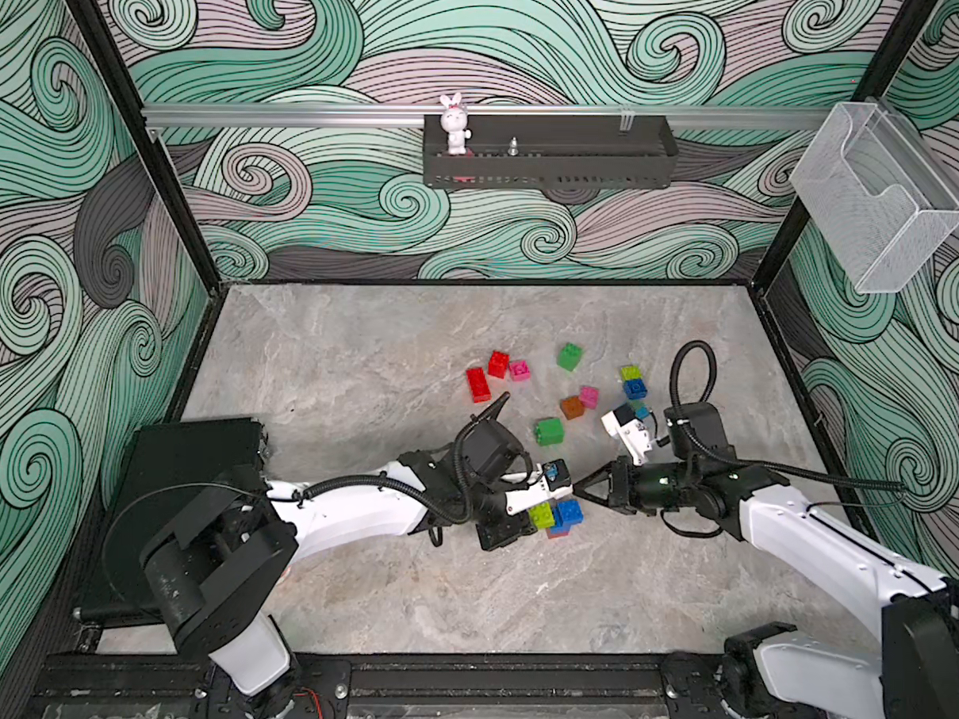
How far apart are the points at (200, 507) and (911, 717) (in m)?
0.570
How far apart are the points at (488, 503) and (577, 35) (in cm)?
70.8
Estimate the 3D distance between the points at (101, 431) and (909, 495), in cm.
124.9
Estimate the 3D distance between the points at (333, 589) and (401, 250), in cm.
66.5
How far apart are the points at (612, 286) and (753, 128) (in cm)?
40.0
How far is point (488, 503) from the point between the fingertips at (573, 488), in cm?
16.2
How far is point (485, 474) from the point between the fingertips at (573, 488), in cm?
20.0
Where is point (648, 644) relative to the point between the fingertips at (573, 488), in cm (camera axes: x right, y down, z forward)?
9.6, 20.3, -3.5
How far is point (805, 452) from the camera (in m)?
0.979
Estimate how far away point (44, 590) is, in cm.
77.5
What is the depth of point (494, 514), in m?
0.734
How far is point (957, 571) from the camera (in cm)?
79.1
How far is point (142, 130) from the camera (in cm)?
97.3
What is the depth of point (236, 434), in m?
0.937
